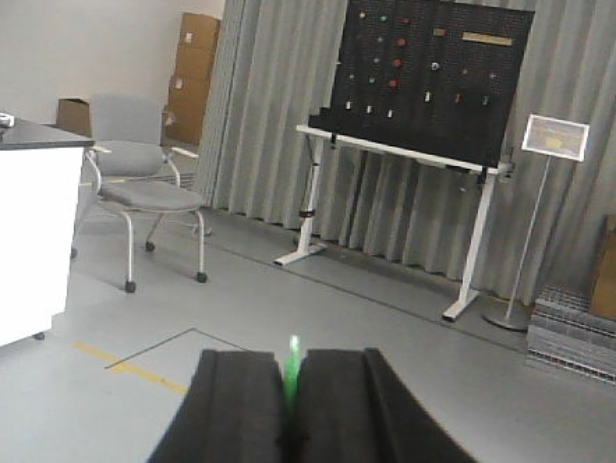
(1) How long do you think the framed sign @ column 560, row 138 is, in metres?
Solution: 0.29m
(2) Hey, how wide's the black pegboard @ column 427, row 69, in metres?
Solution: 0.92m
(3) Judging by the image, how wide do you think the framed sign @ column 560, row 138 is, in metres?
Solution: 0.19m
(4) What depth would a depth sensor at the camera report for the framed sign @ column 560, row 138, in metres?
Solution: 3.48m
